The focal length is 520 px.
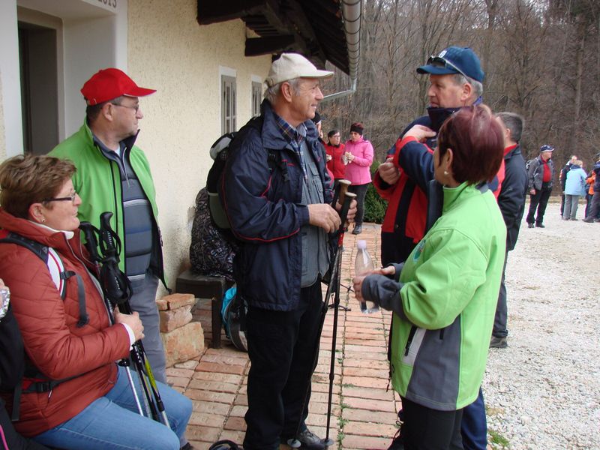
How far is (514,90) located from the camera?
2631 cm

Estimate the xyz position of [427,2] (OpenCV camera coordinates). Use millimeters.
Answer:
(5234, -9103, 21375)

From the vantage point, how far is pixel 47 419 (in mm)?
1771

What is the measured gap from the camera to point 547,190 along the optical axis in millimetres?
12461

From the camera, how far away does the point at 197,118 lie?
5504mm

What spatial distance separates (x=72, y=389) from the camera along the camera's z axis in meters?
1.85

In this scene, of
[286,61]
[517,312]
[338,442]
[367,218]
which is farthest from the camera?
[367,218]

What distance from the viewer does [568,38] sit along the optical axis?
1016 inches

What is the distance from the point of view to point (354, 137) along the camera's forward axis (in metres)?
9.26

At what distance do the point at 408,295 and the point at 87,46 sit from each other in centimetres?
290

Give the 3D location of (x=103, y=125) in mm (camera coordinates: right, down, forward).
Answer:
(-971, -490, 2574)

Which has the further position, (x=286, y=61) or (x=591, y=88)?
(x=591, y=88)

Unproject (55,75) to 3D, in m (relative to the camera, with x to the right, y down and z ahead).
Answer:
(-1.65, -1.01, 3.53)

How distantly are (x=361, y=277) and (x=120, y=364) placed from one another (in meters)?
1.03

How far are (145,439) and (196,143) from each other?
406cm

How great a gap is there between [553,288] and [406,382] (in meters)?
6.20

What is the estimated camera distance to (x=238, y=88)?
7277 millimetres

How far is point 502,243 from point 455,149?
378 mm

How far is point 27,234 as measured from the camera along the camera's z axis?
1.79 metres

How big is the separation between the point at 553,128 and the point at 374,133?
9.63 m

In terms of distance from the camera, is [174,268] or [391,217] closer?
[391,217]

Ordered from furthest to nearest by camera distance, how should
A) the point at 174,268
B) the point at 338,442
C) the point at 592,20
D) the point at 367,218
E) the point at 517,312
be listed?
1. the point at 592,20
2. the point at 367,218
3. the point at 517,312
4. the point at 174,268
5. the point at 338,442
